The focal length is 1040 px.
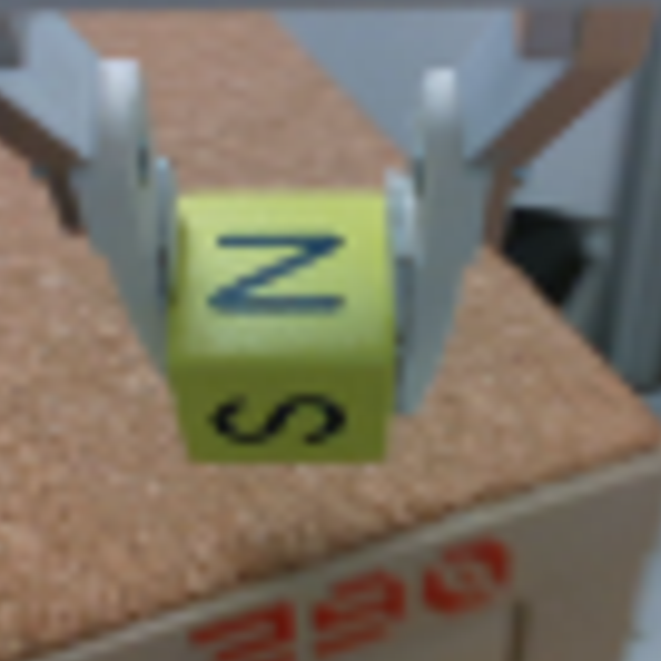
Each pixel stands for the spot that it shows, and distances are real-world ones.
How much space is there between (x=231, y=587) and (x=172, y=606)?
1.3 cm

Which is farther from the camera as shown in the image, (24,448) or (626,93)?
(626,93)

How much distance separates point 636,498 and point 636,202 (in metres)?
0.578

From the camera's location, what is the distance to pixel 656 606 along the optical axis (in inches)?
28.27

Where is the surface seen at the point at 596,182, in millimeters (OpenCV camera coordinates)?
(214, -119, 841)

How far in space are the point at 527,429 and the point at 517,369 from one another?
23 mm

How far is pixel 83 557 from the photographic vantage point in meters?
0.229

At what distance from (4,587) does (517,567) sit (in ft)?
0.398

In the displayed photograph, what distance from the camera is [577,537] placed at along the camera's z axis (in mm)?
260

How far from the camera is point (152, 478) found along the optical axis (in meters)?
0.248

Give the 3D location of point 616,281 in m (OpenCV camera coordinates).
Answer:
(0.232, -0.040, 0.850)

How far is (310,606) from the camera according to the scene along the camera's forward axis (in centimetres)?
23.4

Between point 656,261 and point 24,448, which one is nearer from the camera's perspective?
point 24,448

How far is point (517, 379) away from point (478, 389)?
11mm

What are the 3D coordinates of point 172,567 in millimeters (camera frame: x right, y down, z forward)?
(-35, 52, 227)

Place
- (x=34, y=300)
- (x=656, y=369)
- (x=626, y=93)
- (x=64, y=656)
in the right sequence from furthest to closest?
1. (x=656, y=369)
2. (x=626, y=93)
3. (x=34, y=300)
4. (x=64, y=656)

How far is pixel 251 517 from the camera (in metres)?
0.237

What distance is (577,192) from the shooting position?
85.2cm

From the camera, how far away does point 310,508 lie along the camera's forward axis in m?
0.239

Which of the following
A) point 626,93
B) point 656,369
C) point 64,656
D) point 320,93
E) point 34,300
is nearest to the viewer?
point 64,656

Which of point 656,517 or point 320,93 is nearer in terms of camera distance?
point 656,517

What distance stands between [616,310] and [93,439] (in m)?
0.673

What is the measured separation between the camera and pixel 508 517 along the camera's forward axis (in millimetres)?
242
